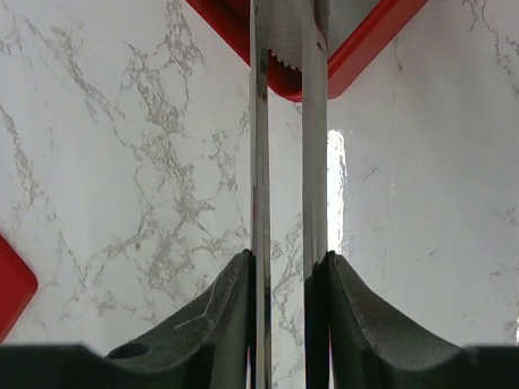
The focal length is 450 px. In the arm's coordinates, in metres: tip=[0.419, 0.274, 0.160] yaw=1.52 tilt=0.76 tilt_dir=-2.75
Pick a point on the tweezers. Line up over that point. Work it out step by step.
Tweezers: pixel (318, 354)
Spot straight below the gripper: (377, 194)
Offset right in the image ~ 0.020 m, ignoring height (the point only appears left of the landing spot because of the viewpoint)
Offset up in the image ~ -0.014 m
Image right, in the arm's axes = (cos(yaw), sin(yaw)) = (cos(1.52), sin(1.52)) = (0.051, 0.999)
Image up, in the arm's axes = (-sin(yaw), cos(yaw)) = (-0.999, 0.051)
Move = offset right * image right + offset up * image up = 0.020 * (0.051, 0.999) + (-0.014) * (-0.999, 0.051) = (0.015, 0.019) m
Target = tip + move = (0.419, 0.274) + (0.015, 0.019) = (0.434, 0.293) m
Distance to move = sqrt(0.015**2 + 0.019**2) = 0.024 m
Lined up to begin with (within 0.02 m)? 0.024 >= 0.02, so no
